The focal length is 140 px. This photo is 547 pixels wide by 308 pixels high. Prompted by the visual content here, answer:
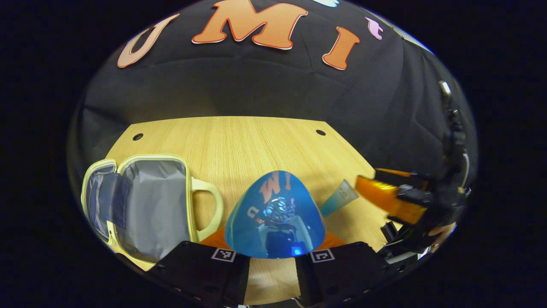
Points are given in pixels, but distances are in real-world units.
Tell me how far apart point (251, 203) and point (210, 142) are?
1.345ft

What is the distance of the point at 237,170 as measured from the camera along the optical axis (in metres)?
0.37

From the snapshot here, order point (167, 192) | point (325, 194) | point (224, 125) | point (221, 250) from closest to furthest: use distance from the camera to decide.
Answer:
point (221, 250)
point (167, 192)
point (325, 194)
point (224, 125)

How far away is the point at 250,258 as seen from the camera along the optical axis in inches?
2.50

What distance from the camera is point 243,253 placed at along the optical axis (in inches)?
2.41

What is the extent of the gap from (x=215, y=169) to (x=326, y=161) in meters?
0.38

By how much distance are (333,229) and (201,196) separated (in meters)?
0.34

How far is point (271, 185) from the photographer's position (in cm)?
9.7

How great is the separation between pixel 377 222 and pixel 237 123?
693 millimetres

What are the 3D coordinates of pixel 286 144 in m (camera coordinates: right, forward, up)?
(0.050, 0.505, 0.049)

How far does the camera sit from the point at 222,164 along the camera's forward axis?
1.221 ft

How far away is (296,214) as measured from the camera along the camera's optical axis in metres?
0.08

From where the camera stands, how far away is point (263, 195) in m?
0.09

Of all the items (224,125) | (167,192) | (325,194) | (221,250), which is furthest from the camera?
(224,125)

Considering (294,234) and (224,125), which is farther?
(224,125)

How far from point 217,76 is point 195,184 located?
0.45 metres

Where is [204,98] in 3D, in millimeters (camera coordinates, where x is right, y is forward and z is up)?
(-287, 473, 274)

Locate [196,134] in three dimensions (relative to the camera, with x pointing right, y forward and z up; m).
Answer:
(-0.289, 0.451, 0.093)

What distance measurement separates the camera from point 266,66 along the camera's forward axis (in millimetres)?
435

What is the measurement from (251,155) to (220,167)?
109 millimetres

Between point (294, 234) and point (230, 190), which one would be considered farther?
point (230, 190)

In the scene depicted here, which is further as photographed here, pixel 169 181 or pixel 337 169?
pixel 337 169

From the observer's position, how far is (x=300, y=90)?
21.70 inches
